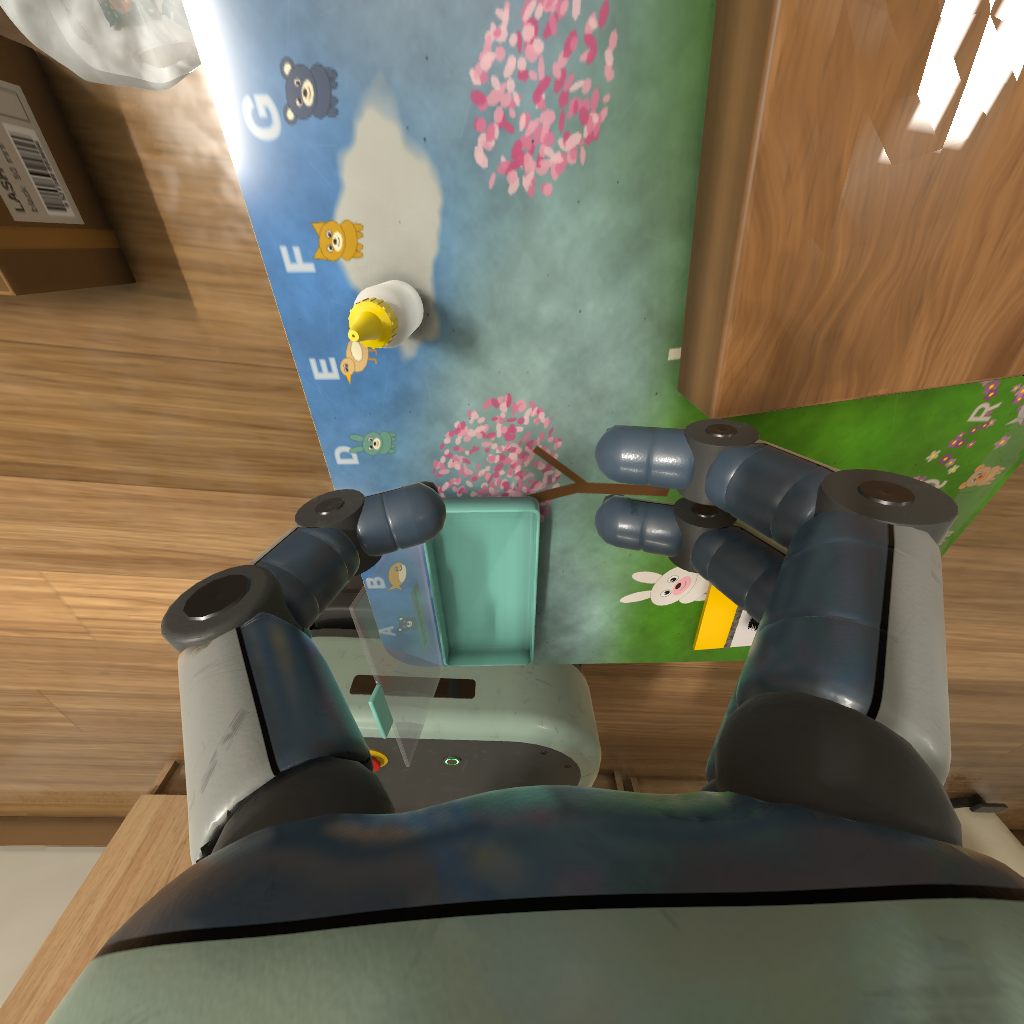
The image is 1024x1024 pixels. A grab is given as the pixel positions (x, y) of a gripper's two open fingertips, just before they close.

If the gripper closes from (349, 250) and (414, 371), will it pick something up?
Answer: Yes

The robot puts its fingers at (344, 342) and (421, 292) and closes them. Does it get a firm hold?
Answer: Yes

